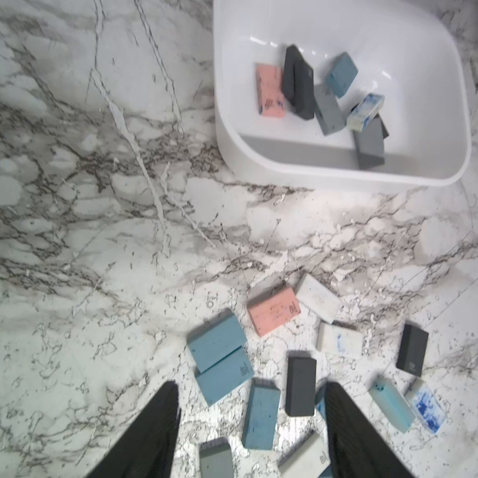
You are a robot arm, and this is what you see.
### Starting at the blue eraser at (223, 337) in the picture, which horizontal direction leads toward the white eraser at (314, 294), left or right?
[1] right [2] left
1

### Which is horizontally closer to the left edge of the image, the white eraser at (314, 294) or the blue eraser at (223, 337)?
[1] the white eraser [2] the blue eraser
2

